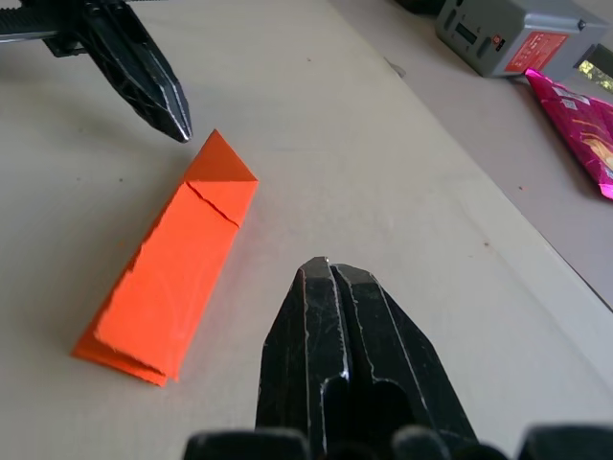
In this picture, how far from the camera is the point at <301, 151> (cm)? No need to be exact. Say it as you would aloud.
=> twenty-six centimetres
Under 12 centimetres from the camera, the point at <79, 38>?
=> no
The point at <236, 208>: more than 38 centimetres from the lens or not?
=> no
Calculate the distance from the point at <195, 293> to the point at <159, 310>. [cm] No need to be exact. Say it as you would aloud.
=> two centimetres
